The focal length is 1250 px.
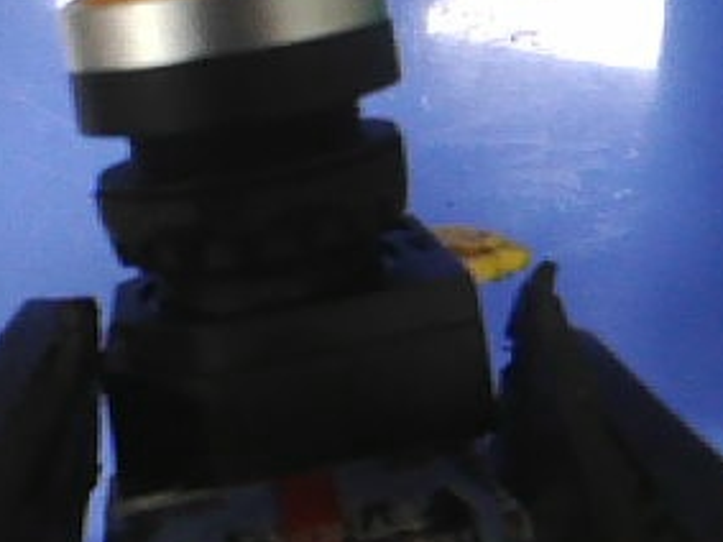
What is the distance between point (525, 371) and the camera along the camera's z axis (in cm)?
12.1

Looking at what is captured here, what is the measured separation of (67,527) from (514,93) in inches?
5.96

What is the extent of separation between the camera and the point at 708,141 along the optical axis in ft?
0.807

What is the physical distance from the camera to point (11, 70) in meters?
0.247

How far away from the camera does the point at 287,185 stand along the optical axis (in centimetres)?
11.0

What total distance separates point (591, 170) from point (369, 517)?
148mm

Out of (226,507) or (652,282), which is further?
(652,282)

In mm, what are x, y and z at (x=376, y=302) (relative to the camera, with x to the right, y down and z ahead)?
(1, 3, 112)

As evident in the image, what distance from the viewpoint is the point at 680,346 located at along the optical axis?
0.256m

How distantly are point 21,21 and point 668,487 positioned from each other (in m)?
0.188

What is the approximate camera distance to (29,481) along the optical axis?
0.098m

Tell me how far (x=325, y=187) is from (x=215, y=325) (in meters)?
0.015

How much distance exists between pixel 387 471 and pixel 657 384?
153 millimetres

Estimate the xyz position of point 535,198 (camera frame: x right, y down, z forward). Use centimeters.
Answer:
(3.5, -1.5, 25.1)

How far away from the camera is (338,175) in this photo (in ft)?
0.365

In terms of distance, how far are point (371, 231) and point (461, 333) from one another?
1.2cm

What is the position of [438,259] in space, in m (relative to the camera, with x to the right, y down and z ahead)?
(0.007, -0.001, 0.119)

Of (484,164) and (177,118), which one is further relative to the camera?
(484,164)

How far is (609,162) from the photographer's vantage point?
24.8 centimetres

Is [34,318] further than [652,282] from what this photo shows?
No

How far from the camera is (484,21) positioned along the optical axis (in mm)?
244
